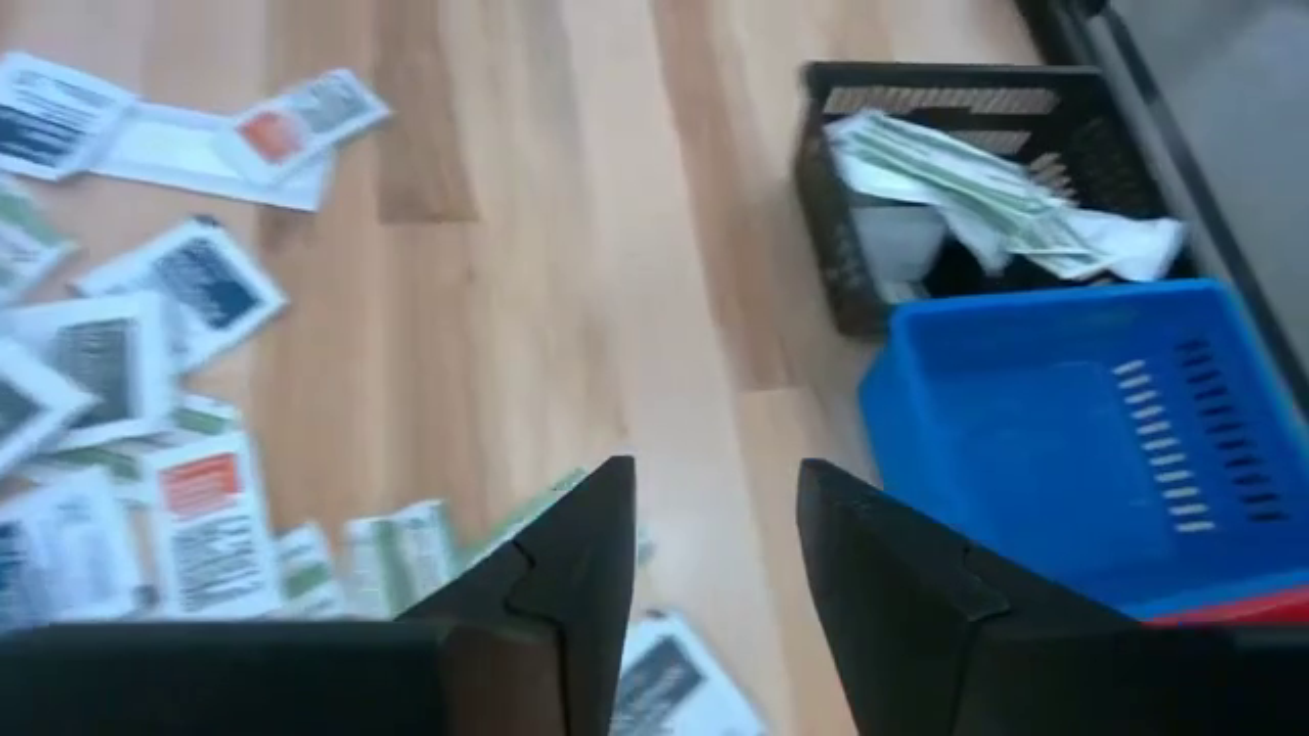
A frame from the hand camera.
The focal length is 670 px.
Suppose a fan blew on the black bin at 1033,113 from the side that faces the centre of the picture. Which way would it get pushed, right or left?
right
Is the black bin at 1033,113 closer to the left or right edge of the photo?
right
